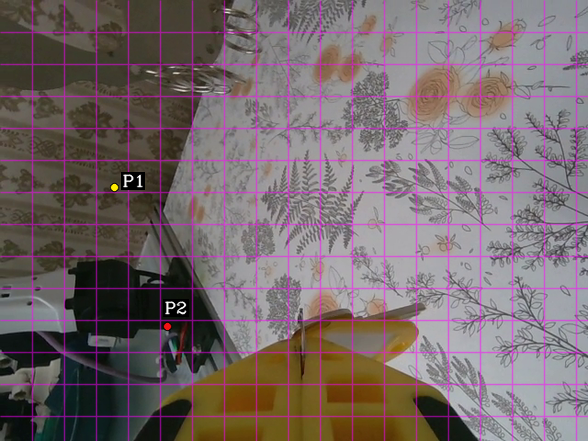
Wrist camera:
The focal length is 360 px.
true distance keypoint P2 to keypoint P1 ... 36.6 cm
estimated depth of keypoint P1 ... 71.3 cm
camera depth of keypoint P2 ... 48.0 cm
